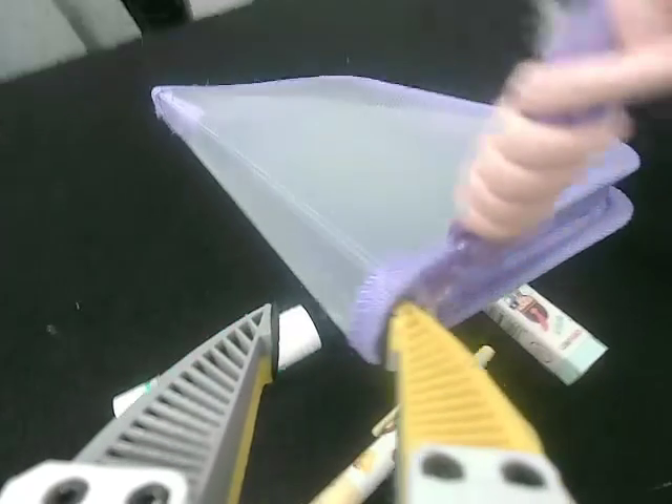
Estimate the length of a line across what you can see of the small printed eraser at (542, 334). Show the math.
Physical size ≈ 2.3 cm
Edges: (528, 352), (562, 311)
Size in the image = √((562 - 528)² + (352 - 311)²) = 53 px
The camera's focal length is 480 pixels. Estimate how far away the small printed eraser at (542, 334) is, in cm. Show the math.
Distance = focal length · physical size / size in the image = 480 · 2.3 / 53 = 20.8 cm
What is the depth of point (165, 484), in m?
0.068
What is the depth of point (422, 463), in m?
0.081
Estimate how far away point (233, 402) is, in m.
0.093
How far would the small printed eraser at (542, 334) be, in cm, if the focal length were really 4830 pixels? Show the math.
Distance = focal length · physical size / size in the image = 4830 · 2.3 / 53 = 209.6 cm
